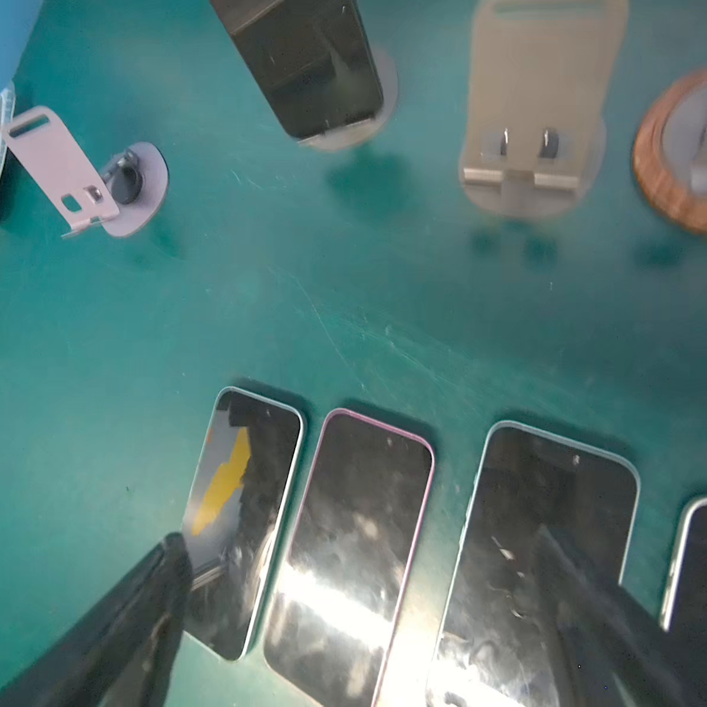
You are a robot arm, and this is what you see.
Should you shift left or right to be lined up with the dark phone at [300, 40]?
(A) right
(B) left
(B)
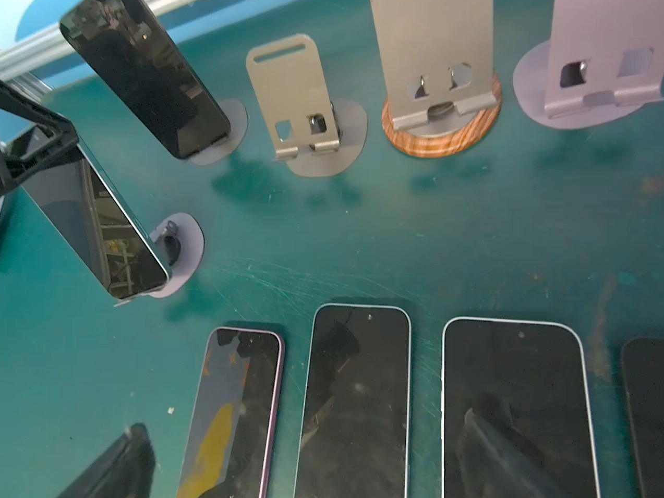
Should you shift left or right to be lined up with the phone stand at [590, 74]?
(A) left
(B) right
(B)
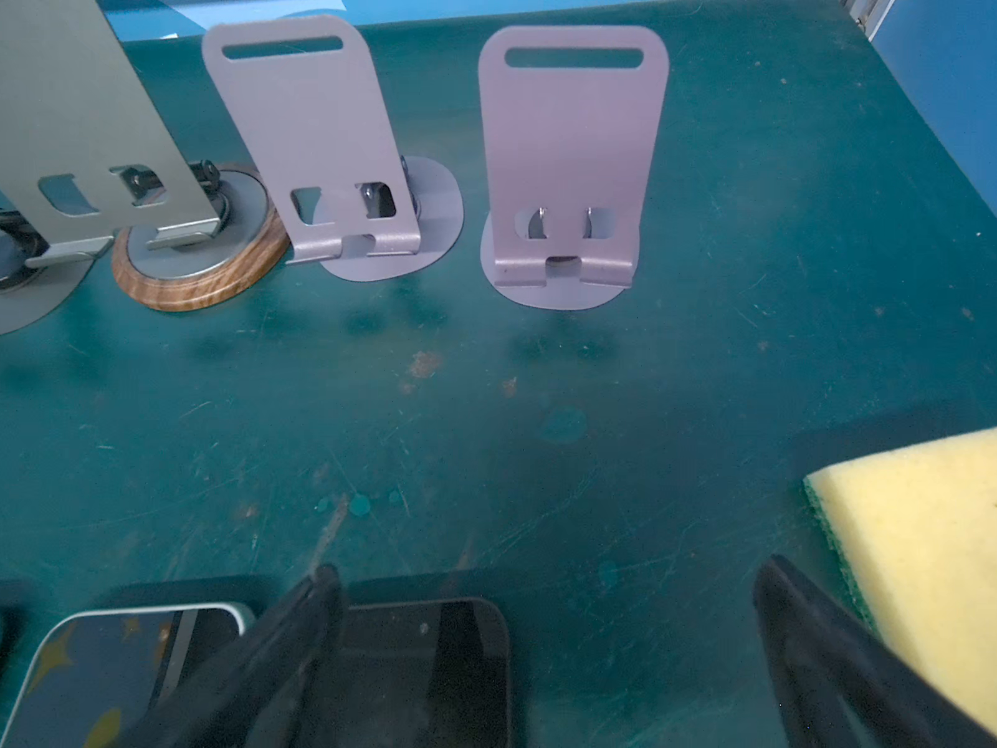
Should you shift left or right to be lined up with the phone at [111, 661]?
(A) left
(B) right
(A)
